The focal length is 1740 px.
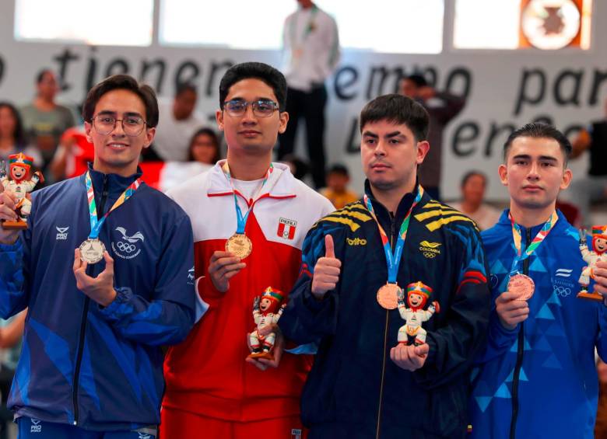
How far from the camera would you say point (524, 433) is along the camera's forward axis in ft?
24.5

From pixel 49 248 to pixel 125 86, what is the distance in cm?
92

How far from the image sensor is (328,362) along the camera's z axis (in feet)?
24.6

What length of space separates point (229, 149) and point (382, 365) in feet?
5.38

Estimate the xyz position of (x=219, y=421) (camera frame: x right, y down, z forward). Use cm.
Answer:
(-37, 90, 778)

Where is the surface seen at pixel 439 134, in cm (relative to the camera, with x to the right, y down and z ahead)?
(148, -92, 1894)

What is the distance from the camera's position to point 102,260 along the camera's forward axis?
7449mm

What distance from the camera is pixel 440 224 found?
768 centimetres

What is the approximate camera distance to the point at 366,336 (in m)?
7.40

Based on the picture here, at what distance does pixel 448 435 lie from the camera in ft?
23.6

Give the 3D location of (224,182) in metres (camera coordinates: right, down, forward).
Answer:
(-0.38, -0.18, 8.35)

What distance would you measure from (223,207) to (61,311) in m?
1.20

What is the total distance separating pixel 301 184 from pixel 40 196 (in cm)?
146

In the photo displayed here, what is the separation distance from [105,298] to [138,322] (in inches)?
8.6

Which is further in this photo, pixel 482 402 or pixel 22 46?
pixel 22 46

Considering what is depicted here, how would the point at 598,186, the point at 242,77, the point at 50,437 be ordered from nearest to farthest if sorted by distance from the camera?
the point at 50,437 < the point at 242,77 < the point at 598,186

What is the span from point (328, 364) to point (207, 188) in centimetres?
128

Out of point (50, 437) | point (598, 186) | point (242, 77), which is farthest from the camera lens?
point (598, 186)

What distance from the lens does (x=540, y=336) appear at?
7.62 m

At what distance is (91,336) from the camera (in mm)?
7316

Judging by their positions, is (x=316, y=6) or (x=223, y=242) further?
(x=316, y=6)

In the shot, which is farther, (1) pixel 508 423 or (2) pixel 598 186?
(2) pixel 598 186

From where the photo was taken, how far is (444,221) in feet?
25.2
